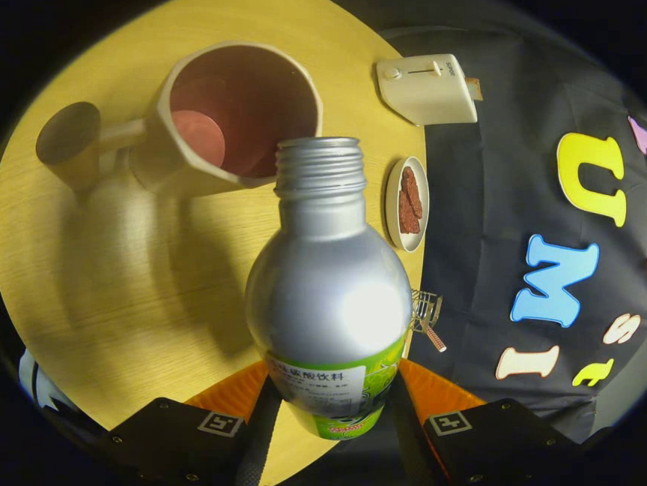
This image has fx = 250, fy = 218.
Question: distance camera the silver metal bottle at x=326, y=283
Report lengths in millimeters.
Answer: roughly 70 mm

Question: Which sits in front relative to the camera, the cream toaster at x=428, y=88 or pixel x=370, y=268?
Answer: pixel x=370, y=268

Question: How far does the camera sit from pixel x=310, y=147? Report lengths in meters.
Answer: roughly 0.07 m

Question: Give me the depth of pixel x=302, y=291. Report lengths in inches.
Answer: roughly 3 in

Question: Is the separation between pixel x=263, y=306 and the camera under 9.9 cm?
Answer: yes

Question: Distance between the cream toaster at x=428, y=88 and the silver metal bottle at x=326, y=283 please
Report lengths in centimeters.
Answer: roughly 43 cm

